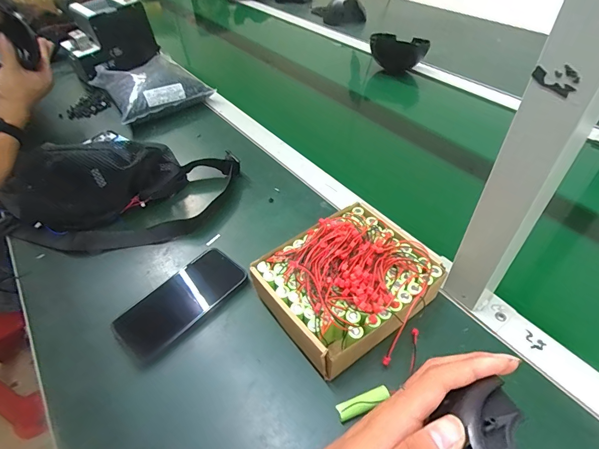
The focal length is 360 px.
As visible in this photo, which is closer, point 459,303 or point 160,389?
point 160,389

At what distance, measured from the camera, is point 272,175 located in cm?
57.1

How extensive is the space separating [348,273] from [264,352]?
12.4 cm

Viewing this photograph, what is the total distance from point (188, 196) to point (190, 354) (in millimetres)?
258

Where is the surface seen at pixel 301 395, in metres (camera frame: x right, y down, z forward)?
(0.002, 0.163, 0.344)

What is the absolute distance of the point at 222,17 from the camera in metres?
1.614

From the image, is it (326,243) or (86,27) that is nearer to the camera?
(326,243)

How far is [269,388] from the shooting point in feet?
1.143

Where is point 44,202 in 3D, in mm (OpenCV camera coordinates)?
(-358, -31, 505)

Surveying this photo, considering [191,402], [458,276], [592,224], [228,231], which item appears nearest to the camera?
[191,402]

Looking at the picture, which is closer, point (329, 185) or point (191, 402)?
point (191, 402)

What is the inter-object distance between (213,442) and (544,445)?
0.282 metres

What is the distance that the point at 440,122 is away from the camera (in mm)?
912

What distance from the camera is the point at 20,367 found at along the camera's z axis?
3.817ft

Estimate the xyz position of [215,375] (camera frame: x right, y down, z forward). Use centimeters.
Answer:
(-8.4, 15.0, 35.8)

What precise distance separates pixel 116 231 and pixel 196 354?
22.9 cm

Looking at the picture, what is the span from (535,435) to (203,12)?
1708 mm

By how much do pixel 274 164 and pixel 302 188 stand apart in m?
0.076

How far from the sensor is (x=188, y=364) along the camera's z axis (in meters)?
0.370

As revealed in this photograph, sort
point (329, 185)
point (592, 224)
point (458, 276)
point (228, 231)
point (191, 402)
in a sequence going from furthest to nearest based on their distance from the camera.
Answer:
point (592, 224) → point (329, 185) → point (228, 231) → point (458, 276) → point (191, 402)

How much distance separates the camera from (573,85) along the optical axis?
0.731 ft

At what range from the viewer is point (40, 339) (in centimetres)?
39.4

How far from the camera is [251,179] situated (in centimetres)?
55.8
